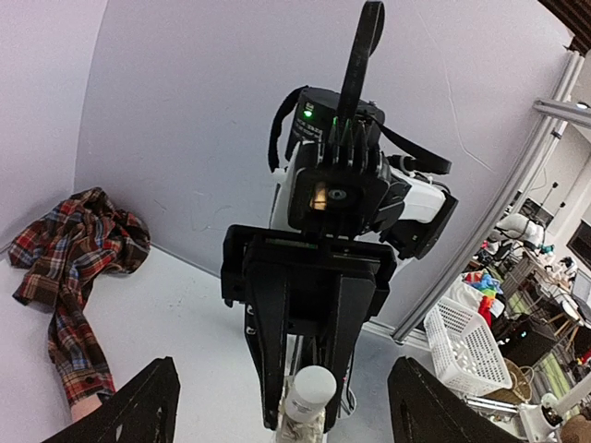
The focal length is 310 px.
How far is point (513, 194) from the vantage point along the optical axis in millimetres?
589

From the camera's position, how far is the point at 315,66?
0.577 meters

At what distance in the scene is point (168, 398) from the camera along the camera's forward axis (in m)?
0.083

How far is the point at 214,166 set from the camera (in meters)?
0.706

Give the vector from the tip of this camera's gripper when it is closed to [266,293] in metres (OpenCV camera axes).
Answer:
(-0.011, -0.014, 0.055)

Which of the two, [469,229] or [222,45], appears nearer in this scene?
[222,45]

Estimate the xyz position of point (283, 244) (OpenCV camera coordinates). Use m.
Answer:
(-0.002, 0.016, 0.174)

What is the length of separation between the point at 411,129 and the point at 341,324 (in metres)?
0.557

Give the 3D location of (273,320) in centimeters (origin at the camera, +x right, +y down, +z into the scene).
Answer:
(-0.7, 4.9, 14.1)

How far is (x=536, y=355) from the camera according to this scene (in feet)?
6.064

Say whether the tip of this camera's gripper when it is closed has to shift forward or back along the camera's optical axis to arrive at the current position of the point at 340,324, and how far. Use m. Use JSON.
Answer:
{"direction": "forward", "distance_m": 0.051}

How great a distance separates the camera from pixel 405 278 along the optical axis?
2.478ft

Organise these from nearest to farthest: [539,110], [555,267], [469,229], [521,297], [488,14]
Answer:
1. [488,14]
2. [539,110]
3. [469,229]
4. [555,267]
5. [521,297]

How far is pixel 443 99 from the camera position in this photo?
55.8 cm

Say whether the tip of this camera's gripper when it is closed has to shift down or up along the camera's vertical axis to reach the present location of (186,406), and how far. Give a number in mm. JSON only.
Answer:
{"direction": "down", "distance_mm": 287}

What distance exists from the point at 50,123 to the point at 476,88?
96.9 centimetres

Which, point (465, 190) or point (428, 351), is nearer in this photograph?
point (465, 190)

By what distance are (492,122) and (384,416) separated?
691 mm

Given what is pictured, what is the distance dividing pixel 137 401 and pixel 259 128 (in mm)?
632

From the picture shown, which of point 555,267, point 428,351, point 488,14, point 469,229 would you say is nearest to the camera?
point 488,14

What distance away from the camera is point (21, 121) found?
1.618ft

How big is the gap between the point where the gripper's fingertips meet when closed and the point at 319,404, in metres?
0.018

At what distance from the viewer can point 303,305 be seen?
0.182m

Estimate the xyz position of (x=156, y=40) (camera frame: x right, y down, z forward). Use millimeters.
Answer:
(-296, -396, 591)

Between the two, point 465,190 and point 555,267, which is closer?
point 465,190

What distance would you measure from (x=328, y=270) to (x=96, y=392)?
0.457 metres

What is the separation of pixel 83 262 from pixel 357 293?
59.8 cm
